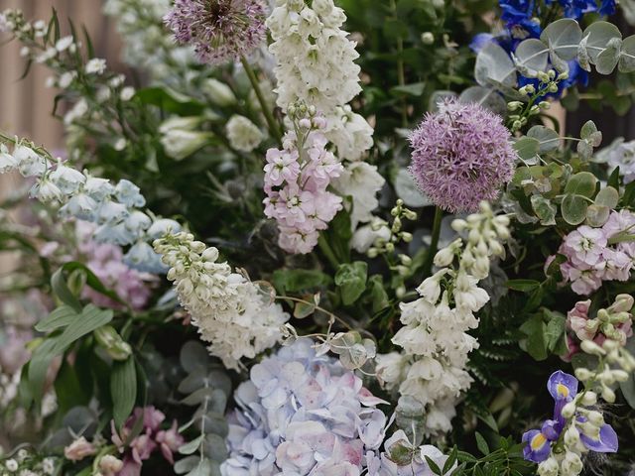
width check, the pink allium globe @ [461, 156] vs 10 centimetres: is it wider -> no
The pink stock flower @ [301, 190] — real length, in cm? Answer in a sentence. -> The longest visible dimension of the pink stock flower @ [301, 190] is 10.5 centimetres.
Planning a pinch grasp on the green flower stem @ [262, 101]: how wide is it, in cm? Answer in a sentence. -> The width across the green flower stem @ [262, 101] works out to 0.6 centimetres.
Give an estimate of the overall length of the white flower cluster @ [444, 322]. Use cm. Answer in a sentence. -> From one end to the other, the white flower cluster @ [444, 322] is roughly 17.8 centimetres.
